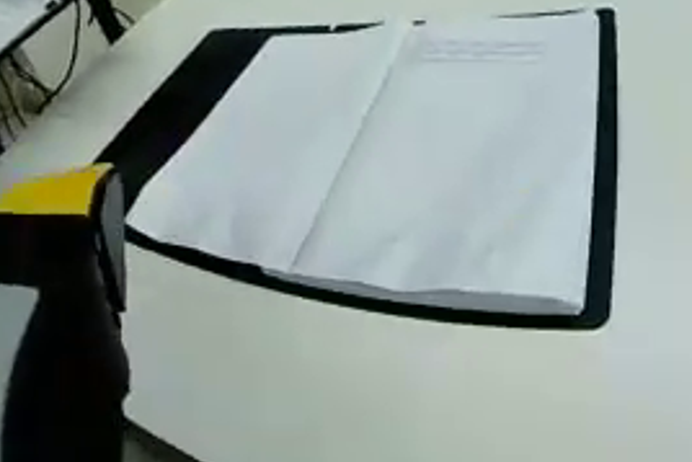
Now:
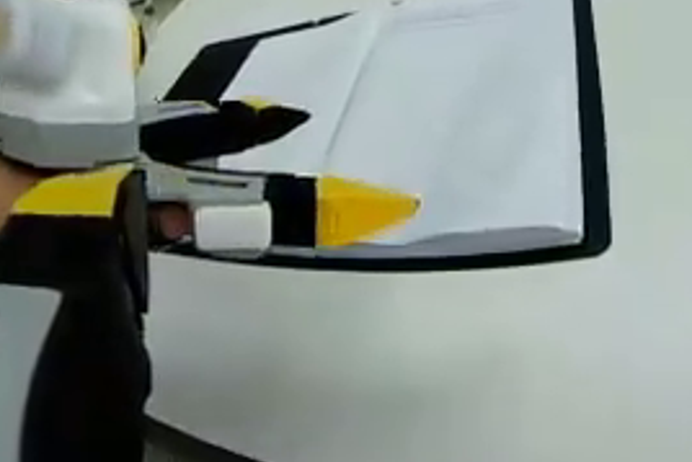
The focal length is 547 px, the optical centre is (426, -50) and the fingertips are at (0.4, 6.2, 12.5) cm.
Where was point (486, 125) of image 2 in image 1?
[502, 178]
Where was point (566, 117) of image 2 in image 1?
[581, 183]
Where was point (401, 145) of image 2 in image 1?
[414, 186]
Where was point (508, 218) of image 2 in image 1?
[514, 282]
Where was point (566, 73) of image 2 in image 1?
[586, 135]
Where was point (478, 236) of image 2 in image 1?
[484, 295]
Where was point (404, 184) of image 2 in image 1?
[413, 228]
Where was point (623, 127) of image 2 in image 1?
[635, 201]
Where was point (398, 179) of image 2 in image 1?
[408, 222]
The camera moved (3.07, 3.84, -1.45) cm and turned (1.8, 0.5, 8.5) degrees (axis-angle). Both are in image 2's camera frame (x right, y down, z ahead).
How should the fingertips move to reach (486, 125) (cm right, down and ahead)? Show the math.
Same point in image 1: (502, 178)
Lens distortion: too large to triangulate
Estimated depth ≈ 35.4 cm
Right of the camera ≈ 4.0 cm
Down from the camera ≈ 11.8 cm
From the fingertips = (right, down, depth) - fingertips = (4.0, 11.8, 35.4) - (0.4, 6.2, 12.5) = (3.6, 5.6, 22.9) cm
Would closing now pinch that exact spot? no
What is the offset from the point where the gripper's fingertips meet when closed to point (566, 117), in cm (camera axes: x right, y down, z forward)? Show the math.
Same point in image 1: (581, 183)
Lens distortion: too large to triangulate
Estimated depth ≈ 33.1 cm
Right of the camera ≈ 9.0 cm
Down from the camera ≈ 10.7 cm
From the fingertips = (right, down, depth) - fingertips = (9.0, 10.7, 33.1) - (0.4, 6.2, 12.5) = (8.6, 4.5, 20.6) cm
Would closing now pinch that exact spot? no
